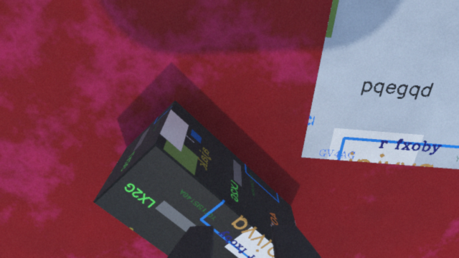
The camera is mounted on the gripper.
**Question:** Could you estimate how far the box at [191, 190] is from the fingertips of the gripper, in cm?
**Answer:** 4.7 centimetres.

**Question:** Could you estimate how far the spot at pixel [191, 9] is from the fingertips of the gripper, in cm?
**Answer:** 11.0 centimetres.

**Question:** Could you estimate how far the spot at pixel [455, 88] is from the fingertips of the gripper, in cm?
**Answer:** 14.9 centimetres.

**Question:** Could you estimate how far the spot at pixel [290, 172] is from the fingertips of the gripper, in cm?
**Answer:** 10.5 centimetres.

